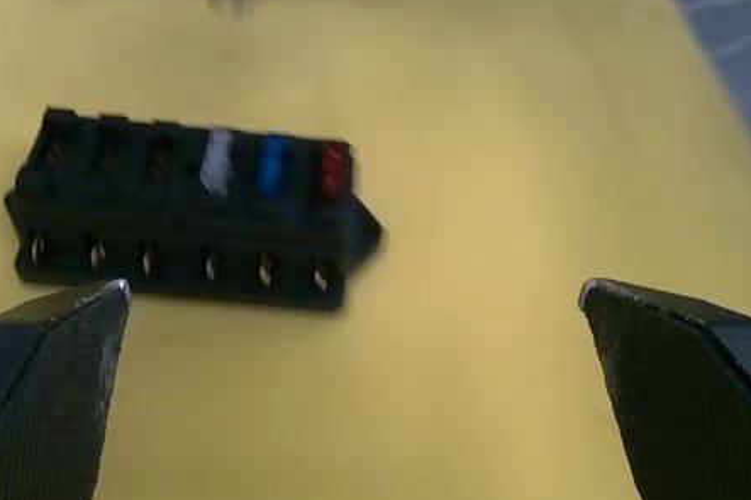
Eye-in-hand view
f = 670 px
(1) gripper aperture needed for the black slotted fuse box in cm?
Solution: It measures about 4.7 centimetres.
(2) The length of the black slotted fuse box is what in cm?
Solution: I'd guess 10.4 centimetres.
